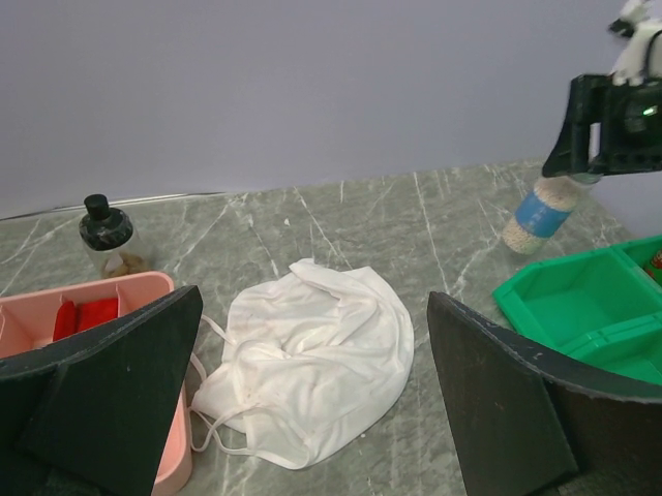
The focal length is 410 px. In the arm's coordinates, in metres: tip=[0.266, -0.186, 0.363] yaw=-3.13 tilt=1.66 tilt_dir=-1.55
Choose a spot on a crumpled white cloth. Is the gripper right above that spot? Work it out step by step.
Crumpled white cloth: at (311, 362)
Spot straight below the gripper: below the image
Error right in the image: about 0.014 m
Error up in the image: about 0.149 m
Image right, in the arm's axes = (cos(yaw), sin(yaw)) = (cos(-3.13), sin(-3.13)) = (-1.000, -0.012)
Image up, in the arm's axes = (-sin(yaw), cos(yaw)) = (0.012, -1.000)
Move = error right * image right + error up * image up = 0.014 * (-1.000, -0.012) + 0.149 * (0.012, -1.000) = (-0.012, -0.149) m
Goal = tip + move = (0.266, -0.186) + (-0.012, -0.149) = (0.254, -0.335) m
Length of the move = sqrt((-0.012)^2 + (-0.149)^2) = 0.149 m
Lined up (within 0.02 m)? 0.149 >= 0.02, so no
